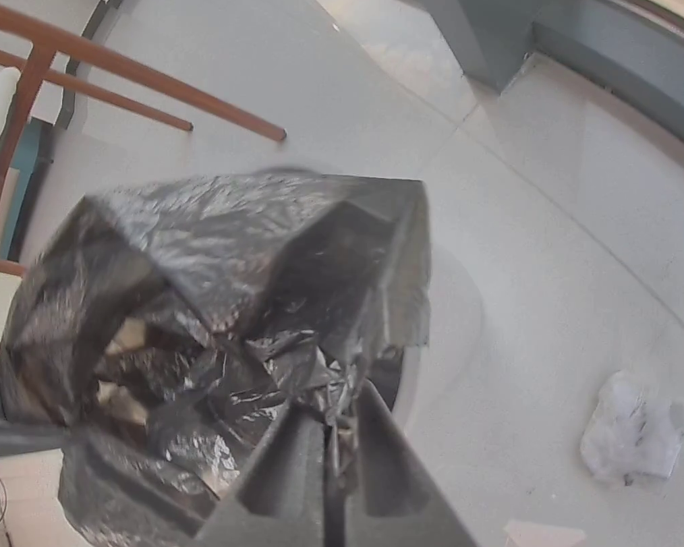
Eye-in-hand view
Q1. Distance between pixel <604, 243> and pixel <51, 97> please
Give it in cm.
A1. 275.1

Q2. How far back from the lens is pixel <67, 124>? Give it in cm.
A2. 173.7

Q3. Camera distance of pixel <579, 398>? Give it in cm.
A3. 30.6

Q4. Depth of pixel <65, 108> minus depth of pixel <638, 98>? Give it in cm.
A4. 143.1

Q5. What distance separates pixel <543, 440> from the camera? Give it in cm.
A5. 32.2

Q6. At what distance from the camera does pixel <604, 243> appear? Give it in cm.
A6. 29.8

